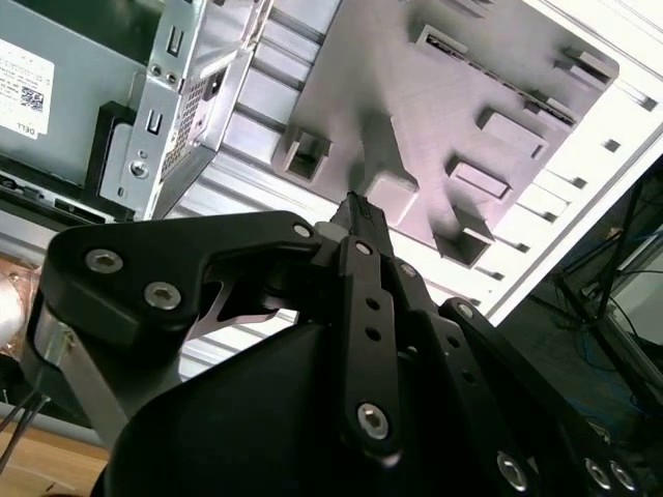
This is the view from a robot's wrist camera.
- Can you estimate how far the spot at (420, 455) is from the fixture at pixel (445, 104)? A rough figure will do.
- 12 inches.
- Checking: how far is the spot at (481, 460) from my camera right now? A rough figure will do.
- 3 inches.
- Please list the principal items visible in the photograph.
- Black gripper, grey moulded plate, computer chassis, white ribbed surface, cables
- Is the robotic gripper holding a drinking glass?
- No, it is not.
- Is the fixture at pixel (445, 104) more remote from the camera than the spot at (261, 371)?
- Yep.
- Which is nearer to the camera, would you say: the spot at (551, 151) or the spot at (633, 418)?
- The spot at (551, 151).
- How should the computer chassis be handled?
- Carefully, avoiding its metal edges
